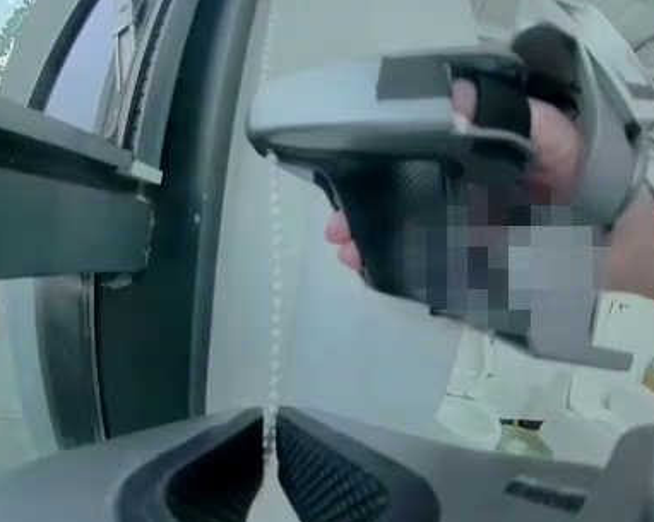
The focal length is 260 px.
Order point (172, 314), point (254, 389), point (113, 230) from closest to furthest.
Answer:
point (113, 230) < point (172, 314) < point (254, 389)

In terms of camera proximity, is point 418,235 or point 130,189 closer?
point 418,235

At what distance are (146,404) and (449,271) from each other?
11.67 inches

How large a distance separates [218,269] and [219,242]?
2.7 centimetres

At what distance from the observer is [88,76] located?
7.73 inches

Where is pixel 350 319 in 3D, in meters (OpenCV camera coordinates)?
(0.021, 0.051, 0.225)

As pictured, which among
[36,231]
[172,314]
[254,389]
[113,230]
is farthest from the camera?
[254,389]

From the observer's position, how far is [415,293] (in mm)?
138

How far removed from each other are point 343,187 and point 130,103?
0.181m

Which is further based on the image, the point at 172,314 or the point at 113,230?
the point at 172,314

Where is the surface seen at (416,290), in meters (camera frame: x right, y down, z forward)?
(0.048, 0.015, 0.137)

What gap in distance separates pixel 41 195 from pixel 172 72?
0.492 feet

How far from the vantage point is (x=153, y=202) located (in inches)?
7.68

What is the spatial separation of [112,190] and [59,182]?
46 mm

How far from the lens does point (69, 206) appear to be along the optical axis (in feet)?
0.374

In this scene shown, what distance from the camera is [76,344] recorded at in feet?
0.670

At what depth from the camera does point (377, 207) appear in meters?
0.132

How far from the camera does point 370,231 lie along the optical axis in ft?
0.438

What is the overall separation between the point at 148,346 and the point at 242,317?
0.099 m

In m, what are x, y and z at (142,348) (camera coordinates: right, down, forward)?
(-0.177, 0.085, 0.201)

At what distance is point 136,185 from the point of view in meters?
0.178

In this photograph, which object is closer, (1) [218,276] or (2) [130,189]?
(2) [130,189]

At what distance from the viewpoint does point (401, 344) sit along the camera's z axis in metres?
0.222
